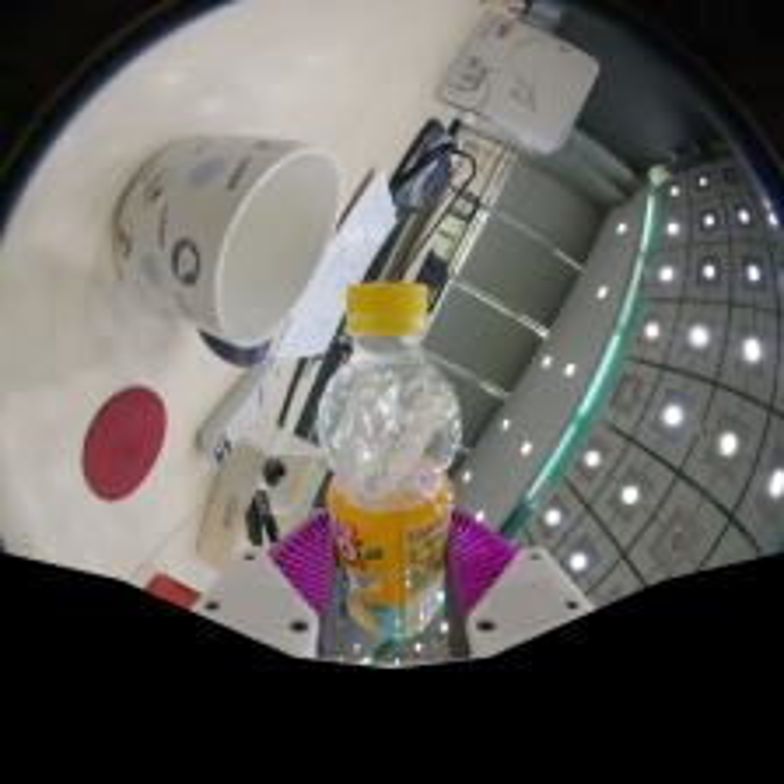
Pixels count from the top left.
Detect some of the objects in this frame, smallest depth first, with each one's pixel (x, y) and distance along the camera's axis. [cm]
white cup: [225, 236]; 7.0 cm
blue round coaster: [236, 355]; 16.9 cm
black cable: [260, 523]; 32.5 cm
beige box: [236, 484]; 33.4 cm
white paper sheet: [369, 222]; 41.5 cm

